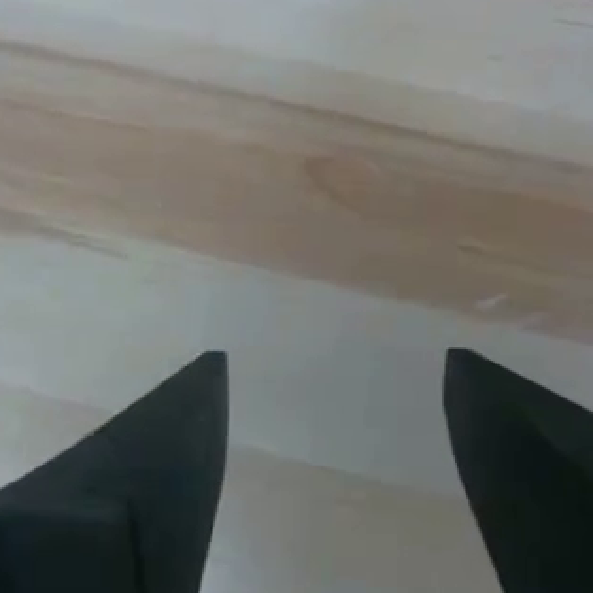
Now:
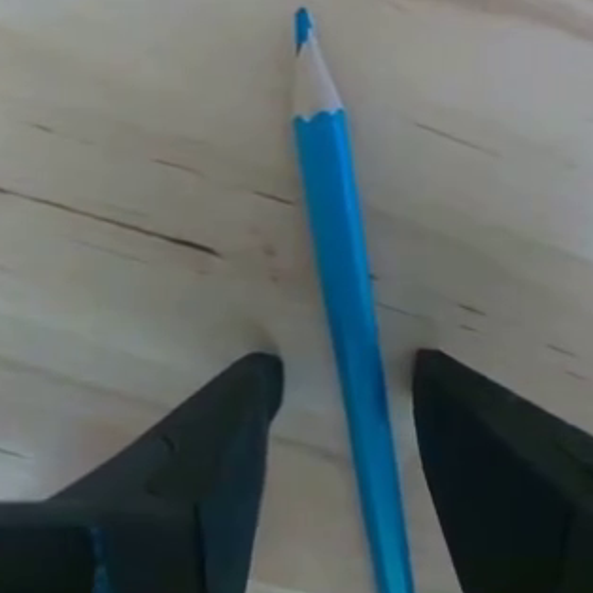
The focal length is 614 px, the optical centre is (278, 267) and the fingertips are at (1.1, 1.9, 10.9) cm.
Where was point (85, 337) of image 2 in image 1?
[571, 111]
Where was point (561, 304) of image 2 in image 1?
out of view
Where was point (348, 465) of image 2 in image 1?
out of view
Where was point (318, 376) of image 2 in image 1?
out of view
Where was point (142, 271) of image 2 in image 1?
out of view
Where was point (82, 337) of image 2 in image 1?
[567, 112]
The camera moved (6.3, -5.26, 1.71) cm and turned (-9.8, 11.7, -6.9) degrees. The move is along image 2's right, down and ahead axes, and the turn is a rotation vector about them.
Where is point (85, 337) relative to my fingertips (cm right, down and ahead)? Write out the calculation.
Match in image 1: (571, 111)
Lens distortion: small
Corrected for the turn = (571, 111) rotated by (9.8, -11.7, 6.9) degrees = (462, 39)
Shift in x = 462 - 85 = 377 px
Pixels from centre = 462 - 278 = 184 px
Depth = (focal length * move right - pixels from centre * move ahead) / shift = (614 * 6.3 - 184 * 1.71) / 377 = (3868.2 - 314.64) / 377 = 3553.56 / 377 = 9.4 cm
Right of the camera = (x - centre x) * depth / focal length = (85 - 278) * 9.4 / 614 = -3.0 cm
Down from the camera = (y - centre y) * depth / focal length = (337 - 267) * 9.4 / 614 = 1.1 cm
Offset = (right, down, depth) - fingertips = (-3.0, 1.1, 9.4) - (1.1, 1.9, 10.9) = (-4.1, -0.8, -1.5) cm
Between the fingers? maybe
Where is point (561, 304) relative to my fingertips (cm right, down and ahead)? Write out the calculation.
Match in image 1: out of view, so can't triangulate
Estimated depth ~ 9.7 cm
Right of the camera = (x - centre x) * depth / focal length = (561 - 278) * 9.7 / 614 = 4.5 cm
Down from the camera = (y - centre y) * depth / focal length = (304 - 267) * 9.7 / 614 = 0.6 cm
Offset = (right, down, depth) - fingertips = (4.5, 0.6, 9.7) - (1.1, 1.9, 10.9) = (3.4, -1.3, -1.2) cm
Between the fingers? maybe
